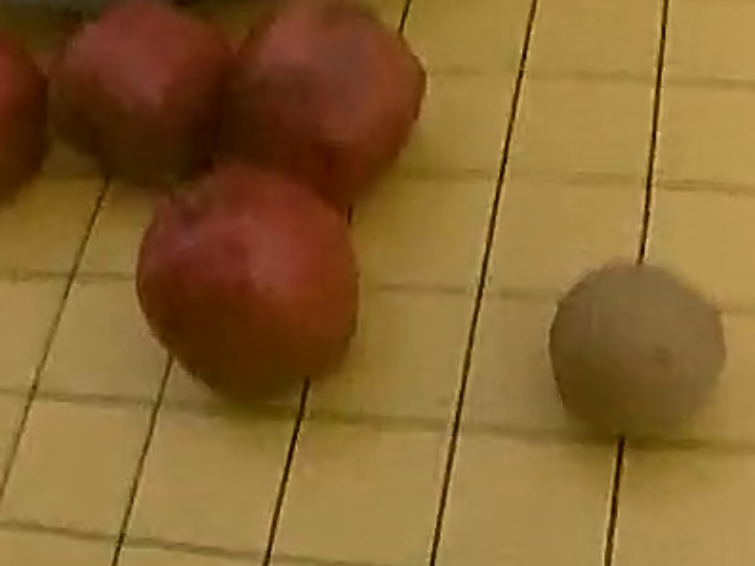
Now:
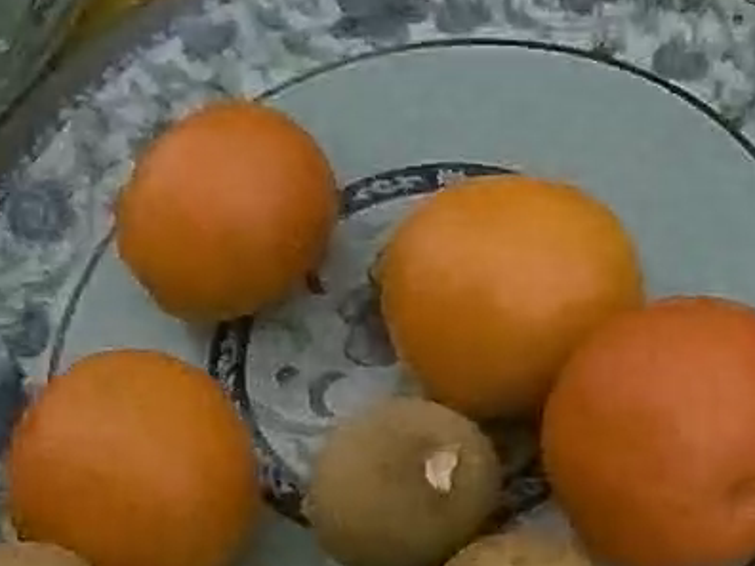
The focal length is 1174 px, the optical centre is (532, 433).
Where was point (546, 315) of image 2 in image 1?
out of view
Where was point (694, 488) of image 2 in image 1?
out of view
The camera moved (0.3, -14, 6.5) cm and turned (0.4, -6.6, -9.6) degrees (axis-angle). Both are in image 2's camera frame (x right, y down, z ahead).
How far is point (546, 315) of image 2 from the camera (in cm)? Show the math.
Same point in image 1: out of view, so can't triangulate
Depth ≈ 14.7 cm
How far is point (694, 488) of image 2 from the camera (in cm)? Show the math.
Same point in image 1: out of view, so can't triangulate
Depth ≈ 13.4 cm
